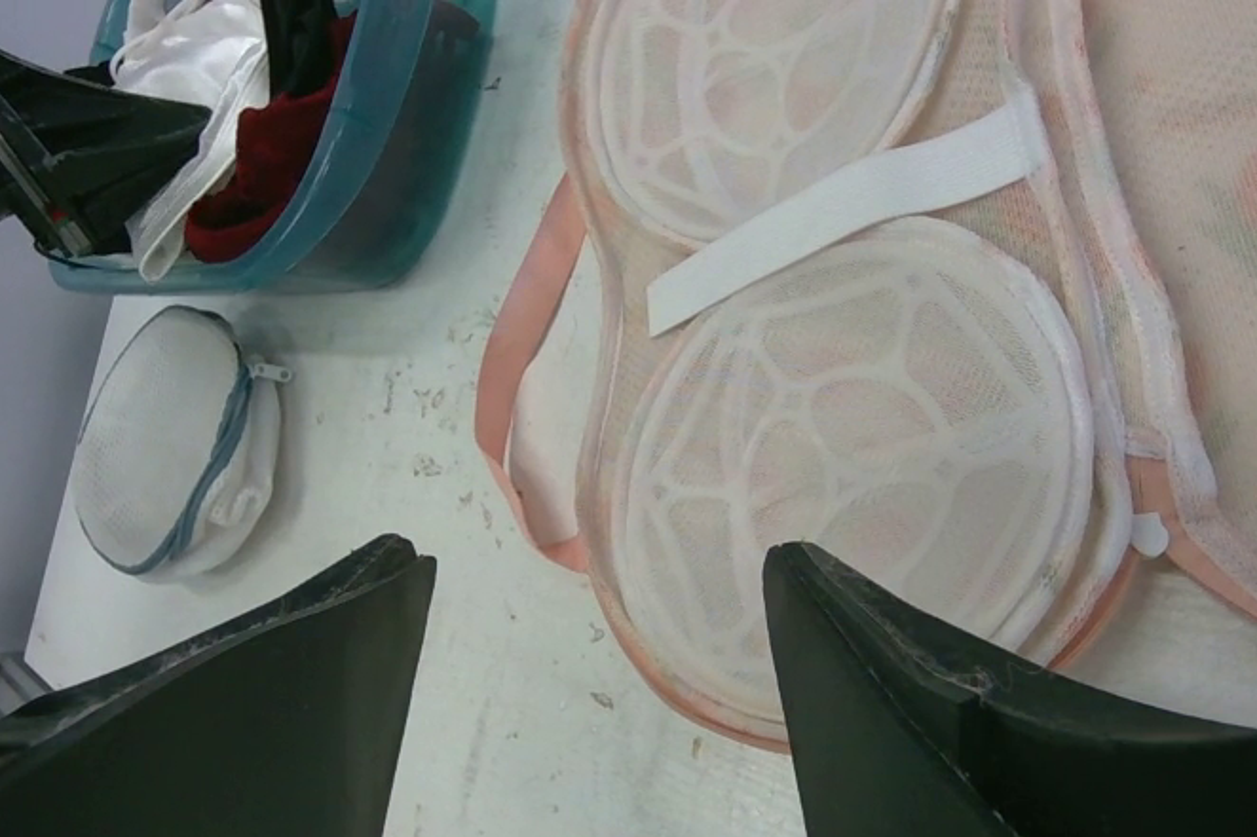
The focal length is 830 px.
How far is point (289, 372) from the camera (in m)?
0.474
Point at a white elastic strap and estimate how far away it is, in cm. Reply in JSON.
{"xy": [919, 179], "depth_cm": 23.6}
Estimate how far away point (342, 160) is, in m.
0.331
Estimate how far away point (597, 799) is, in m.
0.293
